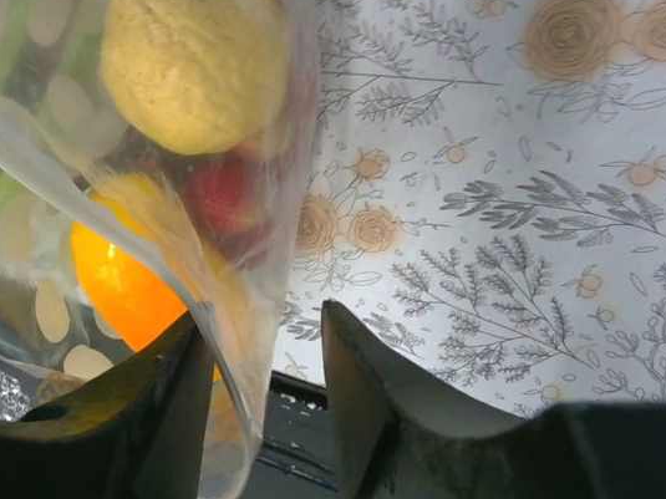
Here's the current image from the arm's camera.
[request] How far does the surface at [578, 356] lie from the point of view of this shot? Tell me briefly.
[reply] About 317 millimetres from the camera.
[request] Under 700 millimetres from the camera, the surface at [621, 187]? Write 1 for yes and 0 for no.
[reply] 1
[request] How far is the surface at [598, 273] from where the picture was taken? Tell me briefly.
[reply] Depth: 303 millimetres.
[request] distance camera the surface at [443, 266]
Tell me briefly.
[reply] 324 millimetres from the camera.
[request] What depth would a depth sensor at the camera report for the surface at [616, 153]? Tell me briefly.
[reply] Around 285 millimetres.
